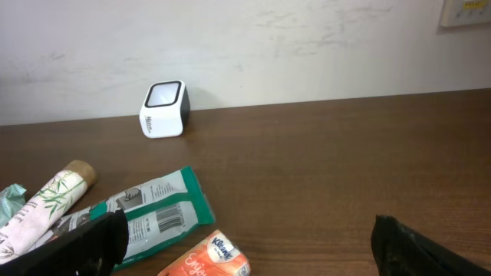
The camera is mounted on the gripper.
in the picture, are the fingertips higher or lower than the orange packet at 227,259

higher

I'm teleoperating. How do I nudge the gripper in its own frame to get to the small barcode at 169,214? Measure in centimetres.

9.5 centimetres to the left / 15.0 centimetres down / 17.5 centimetres forward

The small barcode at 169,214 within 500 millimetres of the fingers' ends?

yes

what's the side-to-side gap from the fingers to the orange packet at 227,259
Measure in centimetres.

1.5 centimetres to the left

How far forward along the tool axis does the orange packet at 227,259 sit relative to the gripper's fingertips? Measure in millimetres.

93 millimetres

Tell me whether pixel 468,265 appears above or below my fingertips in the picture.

below

